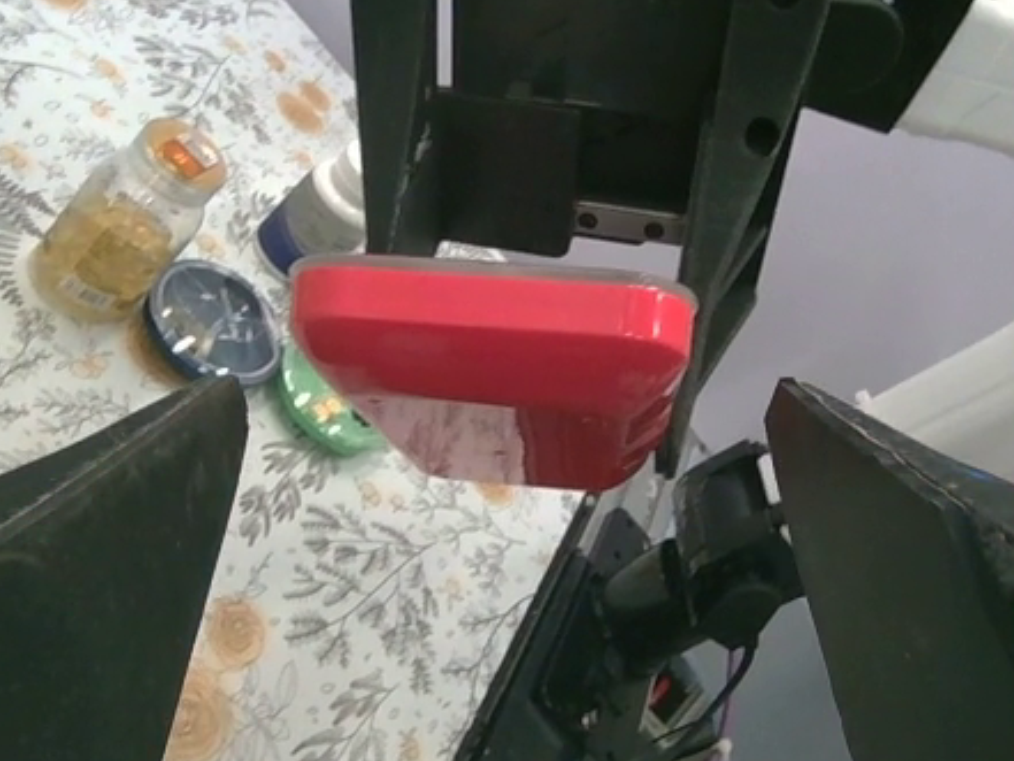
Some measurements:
**Judging by the image, how wide do you think the container at (136, 210) is?**
1.9 inches

**The container at (136, 210) — real length?**
4.0 inches

**At what distance from the camera does the container at (136, 210) appear?**
14.9 inches

